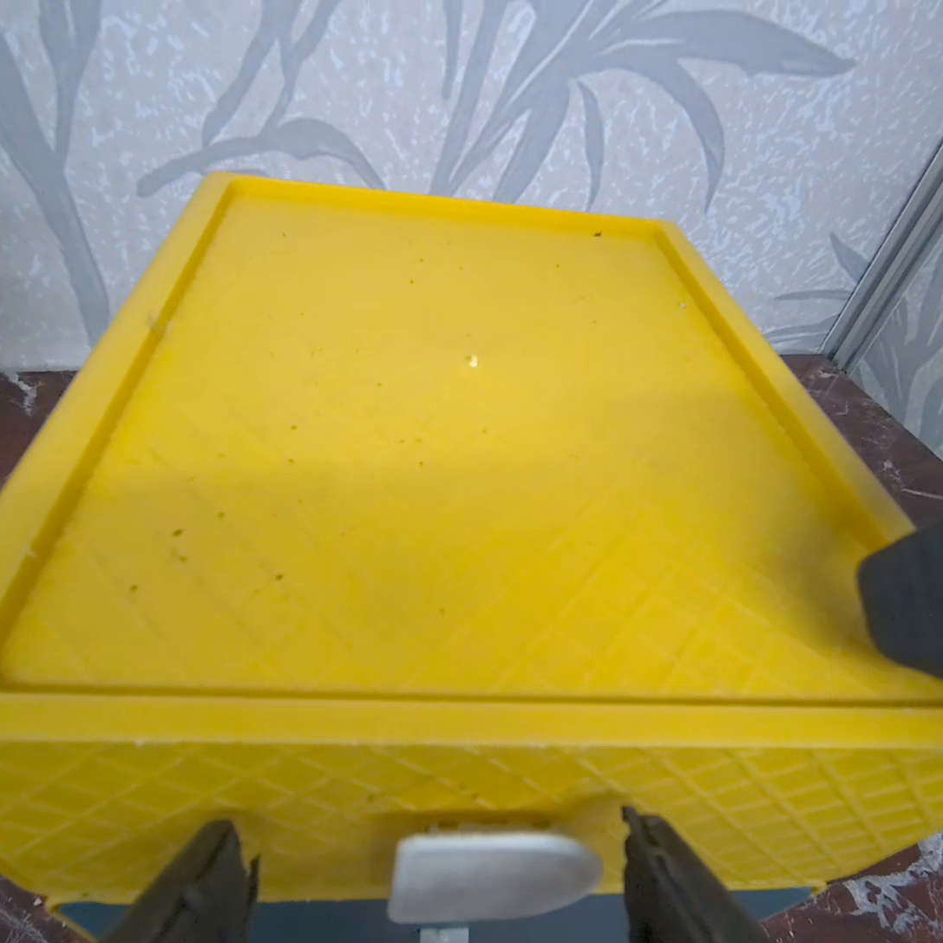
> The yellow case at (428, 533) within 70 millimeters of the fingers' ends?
Yes.
